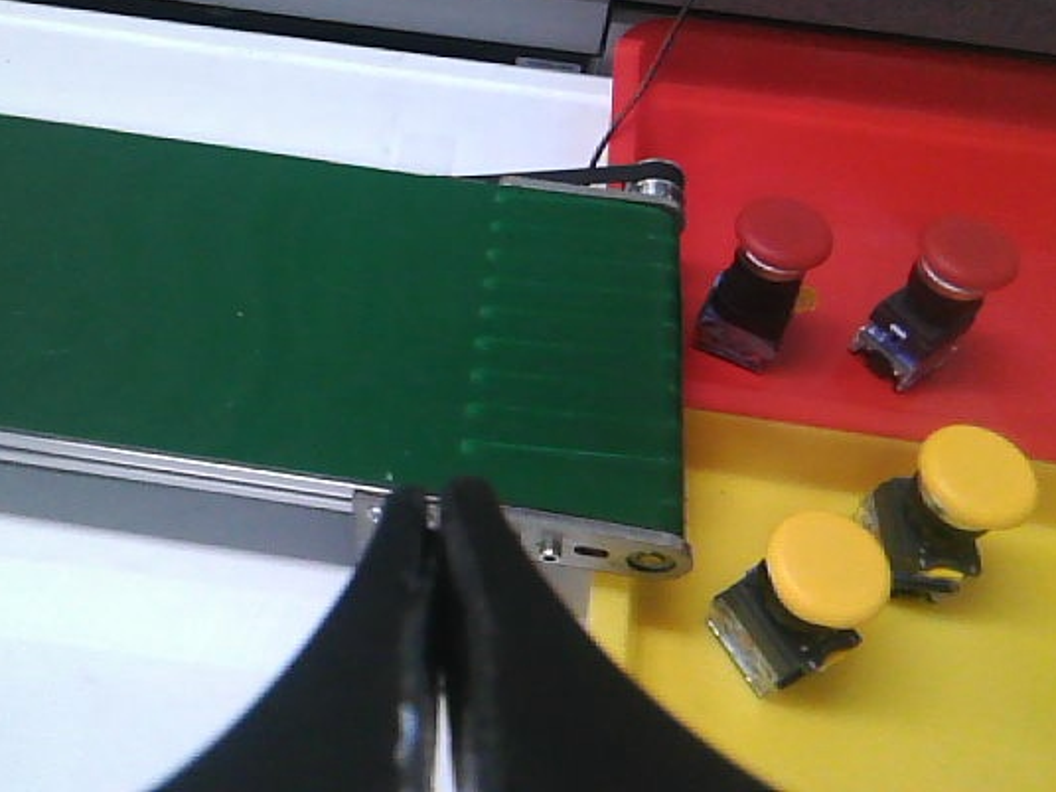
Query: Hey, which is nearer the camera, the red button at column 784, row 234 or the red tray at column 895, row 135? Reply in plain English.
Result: Of the red tray at column 895, row 135 and the red button at column 784, row 234, the one nearer the lens is the red button.
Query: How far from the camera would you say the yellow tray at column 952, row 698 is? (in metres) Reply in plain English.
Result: Along the camera's viewing axis, the yellow tray at column 952, row 698 is 0.36 metres out.
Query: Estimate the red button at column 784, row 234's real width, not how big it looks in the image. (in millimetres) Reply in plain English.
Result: From the image, the width of the red button at column 784, row 234 is estimated at 38 millimetres.
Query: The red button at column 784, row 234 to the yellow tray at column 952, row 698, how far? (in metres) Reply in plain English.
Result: The distance separating the red button at column 784, row 234 and the yellow tray at column 952, row 698 is roughly 0.18 metres.
